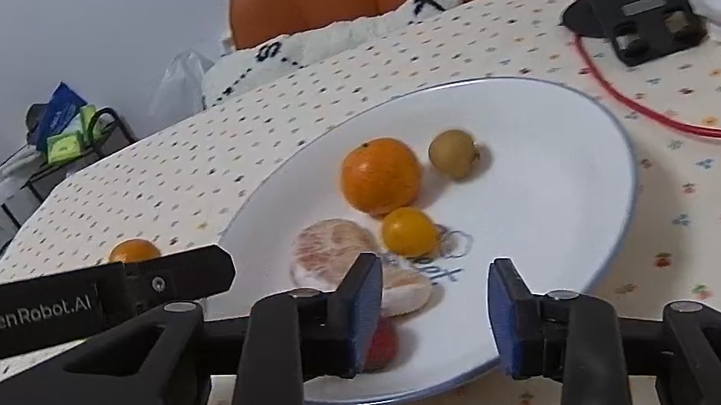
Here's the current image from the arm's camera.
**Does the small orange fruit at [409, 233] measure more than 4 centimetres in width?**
no

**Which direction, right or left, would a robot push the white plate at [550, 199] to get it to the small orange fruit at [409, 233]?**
left

